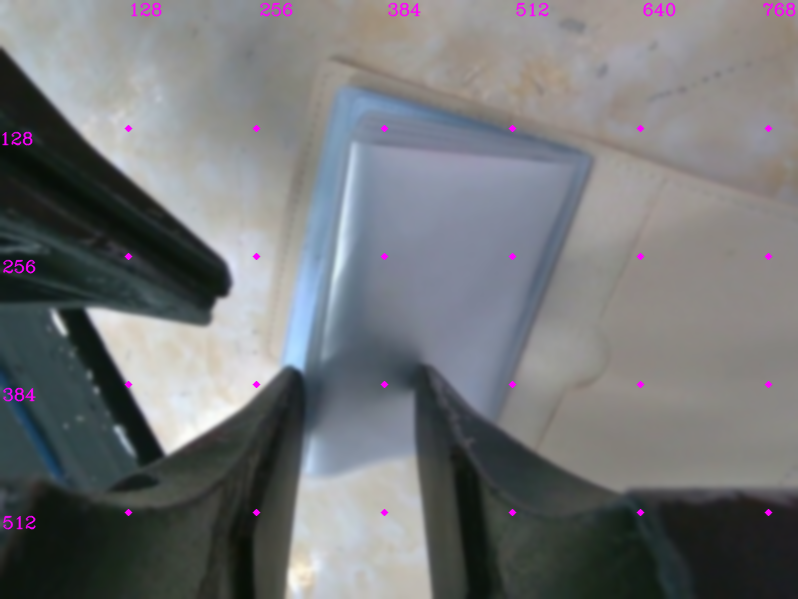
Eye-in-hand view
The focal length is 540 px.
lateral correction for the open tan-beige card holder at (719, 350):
10 centimeters right.
